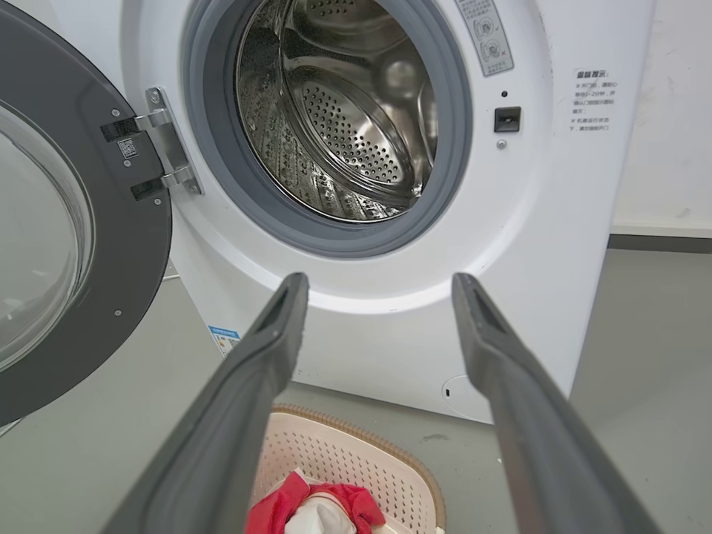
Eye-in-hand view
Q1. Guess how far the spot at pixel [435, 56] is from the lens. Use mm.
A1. 318

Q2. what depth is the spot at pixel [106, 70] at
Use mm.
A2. 444

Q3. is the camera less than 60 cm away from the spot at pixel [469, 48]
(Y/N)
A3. Y.

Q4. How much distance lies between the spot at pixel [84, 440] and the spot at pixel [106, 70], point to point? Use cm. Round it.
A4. 69

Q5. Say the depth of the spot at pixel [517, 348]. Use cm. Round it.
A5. 8

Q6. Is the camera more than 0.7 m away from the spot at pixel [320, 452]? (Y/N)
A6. N.

